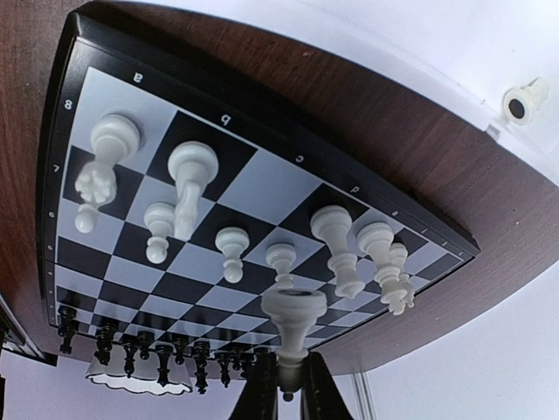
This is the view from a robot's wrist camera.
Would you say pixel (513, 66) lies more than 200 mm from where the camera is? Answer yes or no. No.
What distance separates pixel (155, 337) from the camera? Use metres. 0.232 m.
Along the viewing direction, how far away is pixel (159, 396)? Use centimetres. 43.2 cm.
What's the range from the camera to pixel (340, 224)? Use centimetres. 12.9 cm.
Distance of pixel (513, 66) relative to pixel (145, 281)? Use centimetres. 22.5 cm.
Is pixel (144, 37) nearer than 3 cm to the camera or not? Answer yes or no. No.
